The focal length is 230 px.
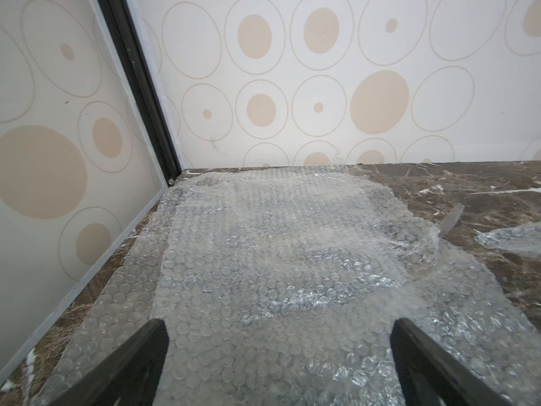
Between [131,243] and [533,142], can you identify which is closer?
[131,243]

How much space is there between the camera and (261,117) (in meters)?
0.46

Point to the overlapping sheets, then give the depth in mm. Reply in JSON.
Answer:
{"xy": [273, 246], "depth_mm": 286}

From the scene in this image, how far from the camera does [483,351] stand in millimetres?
176

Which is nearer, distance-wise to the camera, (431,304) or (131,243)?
(431,304)

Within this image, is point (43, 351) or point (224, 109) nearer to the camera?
point (43, 351)

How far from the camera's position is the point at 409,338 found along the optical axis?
8.1cm

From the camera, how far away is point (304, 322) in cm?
20.5

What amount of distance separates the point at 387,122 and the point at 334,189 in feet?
0.64

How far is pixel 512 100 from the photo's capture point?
1.283 ft

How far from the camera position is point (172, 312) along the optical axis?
0.22 metres

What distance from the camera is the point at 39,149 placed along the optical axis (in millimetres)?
283

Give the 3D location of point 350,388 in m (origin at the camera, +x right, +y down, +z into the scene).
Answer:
(0.059, 0.127, 0.163)

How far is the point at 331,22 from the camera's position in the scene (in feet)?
1.20

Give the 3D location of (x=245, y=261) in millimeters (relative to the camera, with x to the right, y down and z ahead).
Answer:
(-29, 65, 269)

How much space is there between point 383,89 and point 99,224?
52.5 centimetres

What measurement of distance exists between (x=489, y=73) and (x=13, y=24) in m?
0.67

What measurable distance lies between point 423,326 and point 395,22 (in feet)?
1.35
